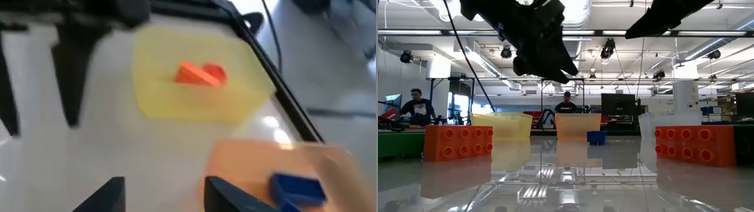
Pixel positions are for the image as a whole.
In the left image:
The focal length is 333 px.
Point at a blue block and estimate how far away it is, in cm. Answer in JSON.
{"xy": [296, 190], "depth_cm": 38.7}
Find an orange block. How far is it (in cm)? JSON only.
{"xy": [201, 75], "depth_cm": 47.9}
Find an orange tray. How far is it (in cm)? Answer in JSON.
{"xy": [330, 204], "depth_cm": 40.7}
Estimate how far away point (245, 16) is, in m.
0.68
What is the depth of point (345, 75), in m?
2.51
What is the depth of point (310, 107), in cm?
209.8
